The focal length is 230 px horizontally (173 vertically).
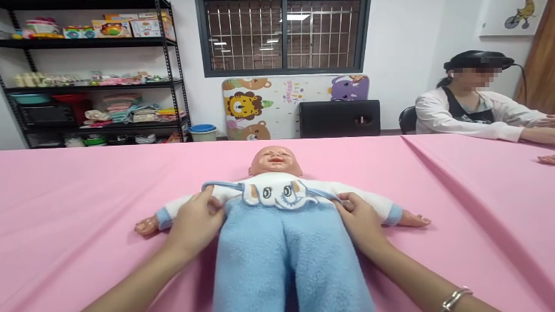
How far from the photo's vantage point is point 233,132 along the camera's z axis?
241.6cm

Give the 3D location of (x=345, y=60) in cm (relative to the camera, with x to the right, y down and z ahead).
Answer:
(77.0, -141.2, 238.8)

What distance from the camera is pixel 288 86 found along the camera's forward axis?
2.25 metres

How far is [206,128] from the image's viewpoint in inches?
89.00

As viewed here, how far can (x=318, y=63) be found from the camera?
7.976ft

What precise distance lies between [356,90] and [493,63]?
1.48 metres

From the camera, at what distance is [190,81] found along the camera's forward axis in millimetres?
2144

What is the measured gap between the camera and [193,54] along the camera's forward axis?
208.7 centimetres

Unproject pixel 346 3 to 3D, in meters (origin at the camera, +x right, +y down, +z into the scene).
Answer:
(0.723, -2.049, 2.001)

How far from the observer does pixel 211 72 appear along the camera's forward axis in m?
2.08

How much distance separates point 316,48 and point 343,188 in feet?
8.32

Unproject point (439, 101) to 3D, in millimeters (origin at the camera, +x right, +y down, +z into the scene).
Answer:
(811, -366, 1162)

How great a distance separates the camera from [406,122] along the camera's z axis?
1.37 meters

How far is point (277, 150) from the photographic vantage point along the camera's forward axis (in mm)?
515

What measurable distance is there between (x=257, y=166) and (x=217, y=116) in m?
2.00

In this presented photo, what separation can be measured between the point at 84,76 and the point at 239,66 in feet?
5.12
